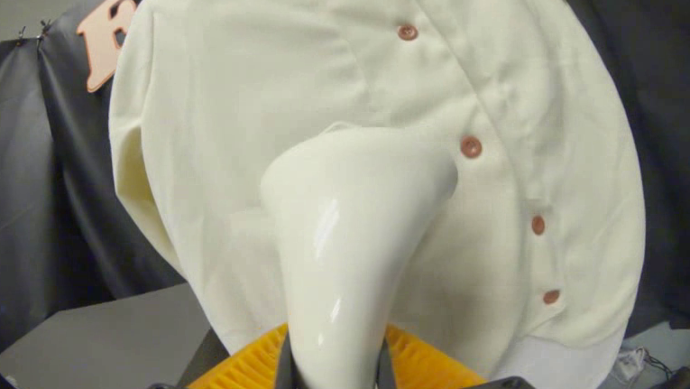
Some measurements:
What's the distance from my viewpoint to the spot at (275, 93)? The depth is 17 centimeters.
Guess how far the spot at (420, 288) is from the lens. I'd estimate 18 centimeters.
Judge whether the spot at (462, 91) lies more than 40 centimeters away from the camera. Nope
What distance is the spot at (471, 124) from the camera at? I'd estimate 18 centimeters.
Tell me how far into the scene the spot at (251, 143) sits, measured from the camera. About 18 centimeters from the camera.
